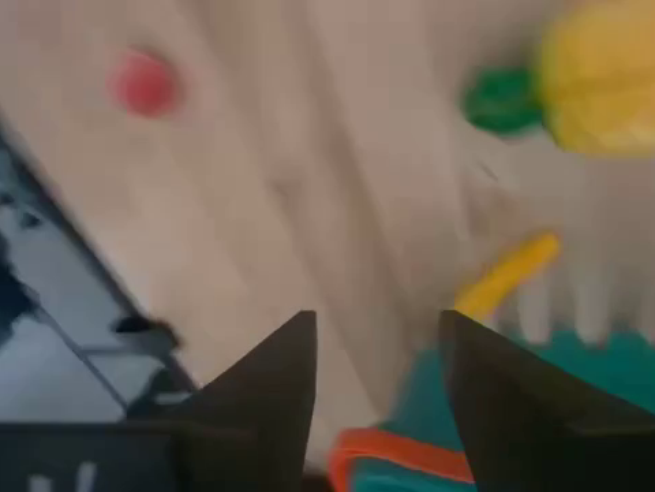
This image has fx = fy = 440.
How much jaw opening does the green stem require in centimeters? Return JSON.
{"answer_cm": 2.0}
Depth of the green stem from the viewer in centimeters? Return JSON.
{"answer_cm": 14.0}
